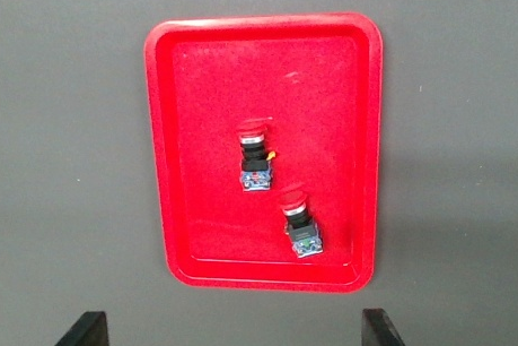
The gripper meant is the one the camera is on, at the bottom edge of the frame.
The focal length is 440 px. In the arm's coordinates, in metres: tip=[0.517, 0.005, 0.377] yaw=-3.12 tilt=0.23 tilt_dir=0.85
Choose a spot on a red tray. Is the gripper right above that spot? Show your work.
Red tray: pixel (299, 72)
Going straight down, the gripper lands at: (304, 144)
Offset right in the image ≈ -0.006 m
Offset up in the image ≈ 0.085 m
Image right, in the arm's axes = (cos(yaw), sin(yaw)) = (cos(-3.12), sin(-3.12)) = (-1.000, -0.022)
Image up, in the arm's axes = (-sin(yaw), cos(yaw)) = (0.022, -1.000)
Move = offset right · image right + offset up · image up = -0.006 · (-1.000, -0.022) + 0.085 · (0.022, -1.000) = (0.008, -0.085) m
New position = tip + move = (0.517, 0.005) + (0.008, -0.085) = (0.525, -0.080) m
Distance to move = √(0.008² + (-0.085)²) = 0.085 m
Lined up (within 0.02 m)? 0.085 ≥ 0.02, so no
